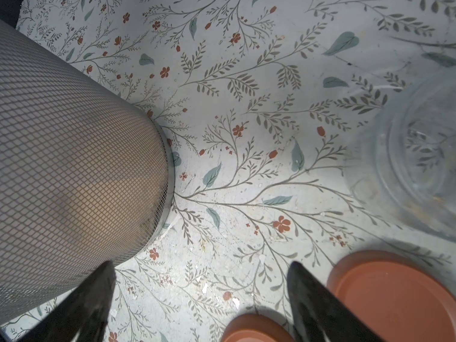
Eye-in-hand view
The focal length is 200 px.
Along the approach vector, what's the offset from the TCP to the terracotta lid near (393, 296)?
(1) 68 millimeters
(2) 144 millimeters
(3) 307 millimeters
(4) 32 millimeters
4
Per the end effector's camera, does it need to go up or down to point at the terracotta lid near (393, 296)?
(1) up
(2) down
2
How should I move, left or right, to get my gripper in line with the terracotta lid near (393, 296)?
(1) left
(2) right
2
